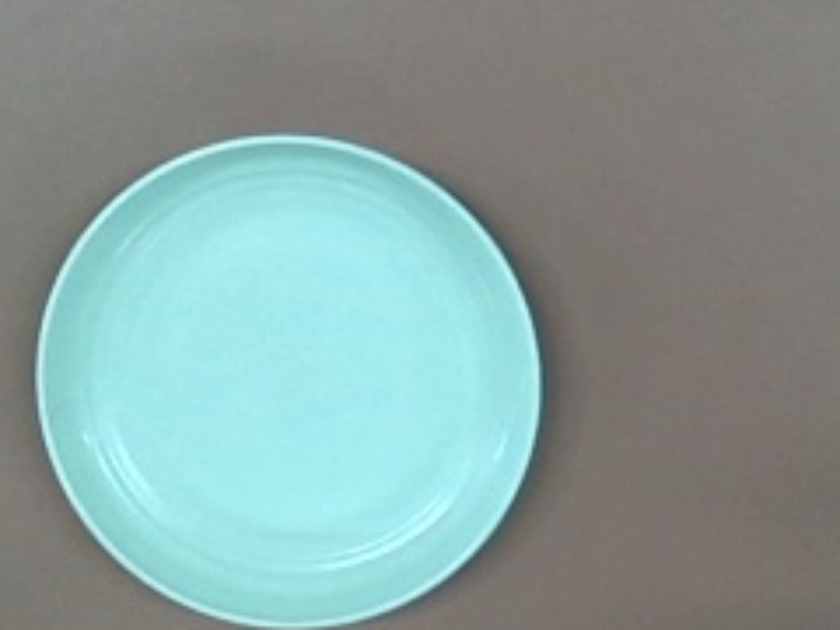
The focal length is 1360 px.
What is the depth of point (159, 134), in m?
0.542
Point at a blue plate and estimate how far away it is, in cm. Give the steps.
Pixel: (288, 376)
Edges: (40, 383), (537, 383)
Size in pixels = 537 - 40 = 497 px
Actual size ≈ 19.7 cm
Distance = focal length × actual size / size in pixels = 1360 × 19.7 / 497 = 53.9 cm
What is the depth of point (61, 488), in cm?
57.0
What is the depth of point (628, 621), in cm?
57.2
